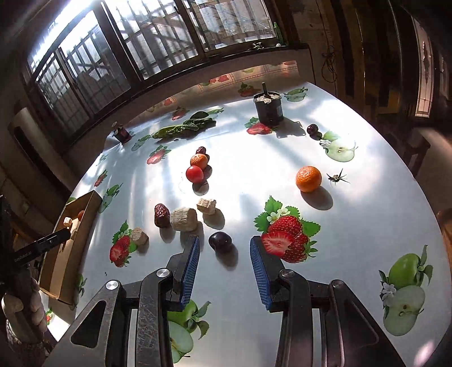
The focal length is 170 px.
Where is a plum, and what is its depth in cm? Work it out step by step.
Location: (219, 240)
Edge pixels: (213, 250), (228, 235)
Apparent size = sqrt((228 - 213)**2 + (250 - 235)**2) = 21 px
Real size ~ 2.4 cm
Depth = focal length * real size / apparent size = 170 * 2.4 / 21 = 19.4 cm
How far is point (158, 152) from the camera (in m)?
0.432
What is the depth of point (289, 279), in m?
0.071
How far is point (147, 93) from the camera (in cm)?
107.4
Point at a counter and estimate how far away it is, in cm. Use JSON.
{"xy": [367, 214], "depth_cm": 15.7}
